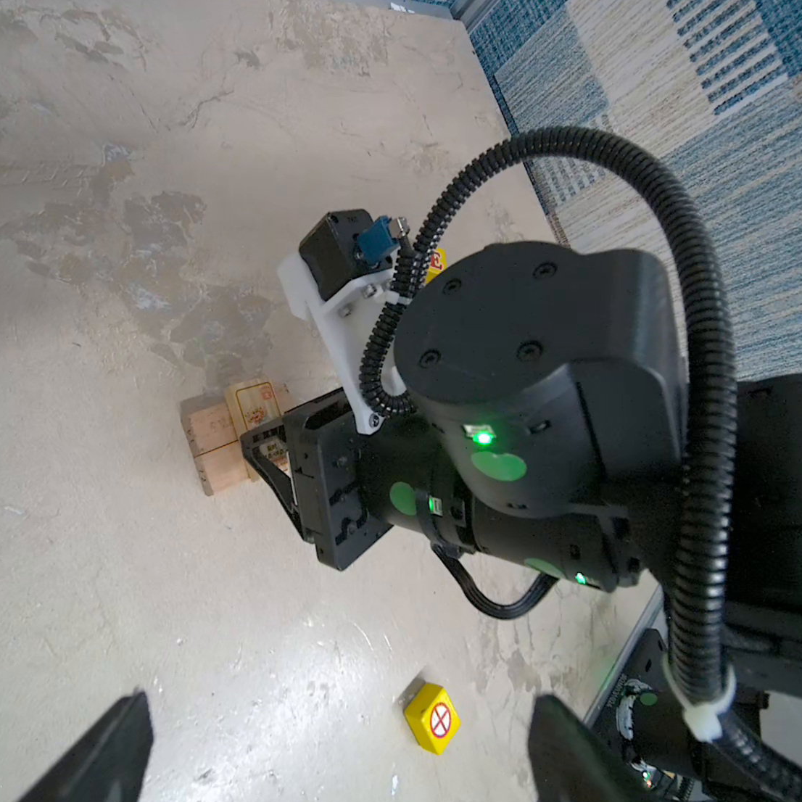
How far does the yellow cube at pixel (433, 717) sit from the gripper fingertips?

307 millimetres

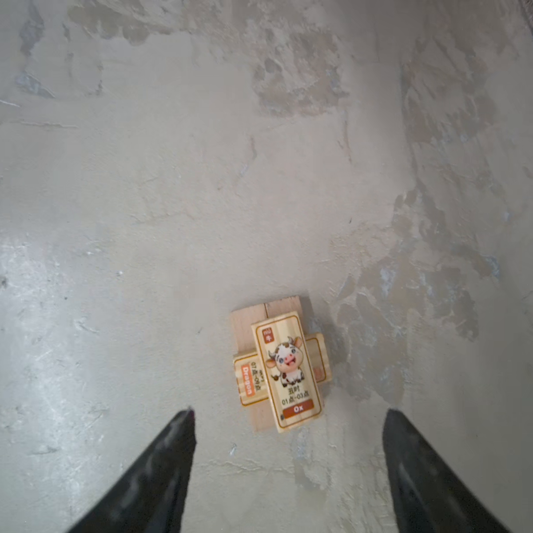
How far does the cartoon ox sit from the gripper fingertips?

84 millimetres

